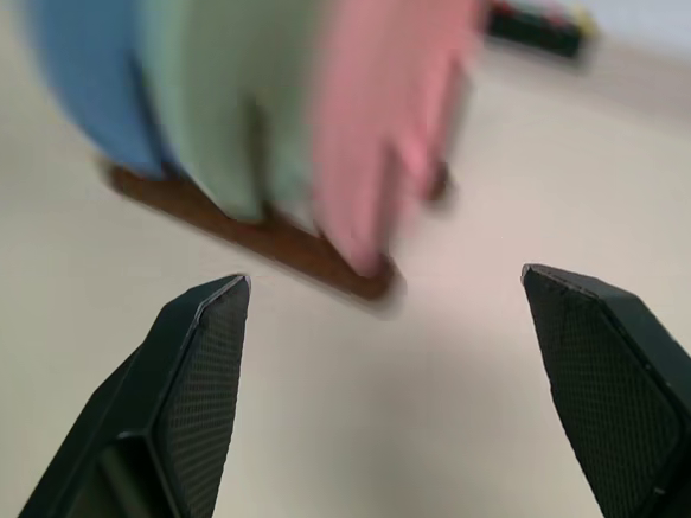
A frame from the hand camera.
How far does the camera sit from the spot at [357, 321]? In inches, please.
Answer: 10.0
distance from the spot at [651, 448] to the spot at [634, 509]? In inches, please.
Answer: 0.4
How far does the camera sit from the spot at [197, 452]? In inches, please.
Answer: 2.7
